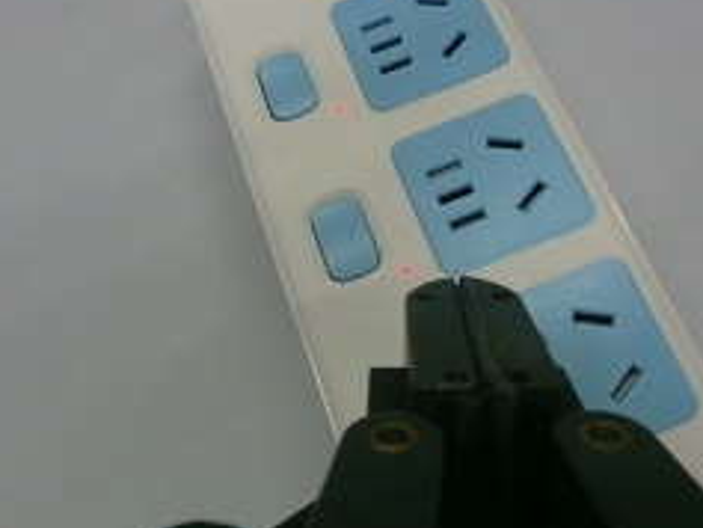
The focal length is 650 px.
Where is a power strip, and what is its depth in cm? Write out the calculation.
Pixel: (425, 179)
Endpoints: (294, 316), (587, 155)
Size in pixels = sqrt((587 - 294)**2 + (316 - 155)**2) = 334 px
True size ~ 7.1 cm
Depth = focal length * true size / size in pixels = 650 * 7.1 / 334 = 13.8 cm
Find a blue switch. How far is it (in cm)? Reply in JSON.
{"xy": [286, 84], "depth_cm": 15.0}
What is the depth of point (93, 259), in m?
0.175
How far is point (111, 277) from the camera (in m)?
0.172
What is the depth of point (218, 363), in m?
0.162
